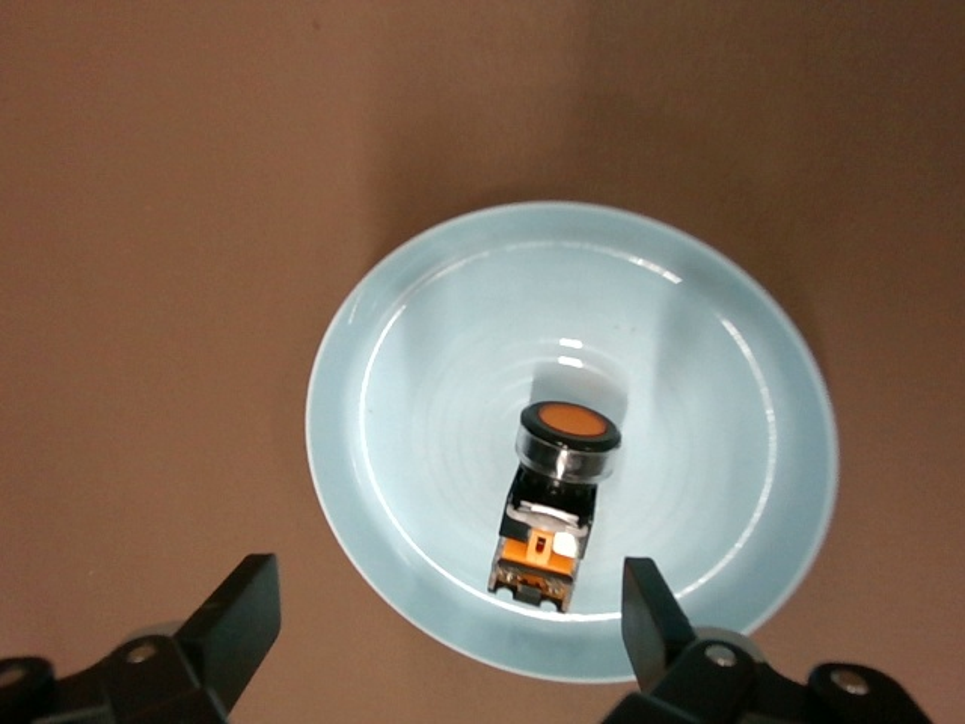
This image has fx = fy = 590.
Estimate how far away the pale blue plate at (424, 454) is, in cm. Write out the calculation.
Actual span ≈ 18.3 cm
Opposite edges: (333, 532), (806, 345)
Apparent span = √((806 - 333)² + (532 - 345)²) = 509 px
Depth = focal length × actual span / apparent span = 590 × 18.3 / 509 = 21.2 cm
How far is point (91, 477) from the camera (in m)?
0.29
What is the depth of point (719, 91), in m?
0.17
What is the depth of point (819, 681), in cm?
9.6
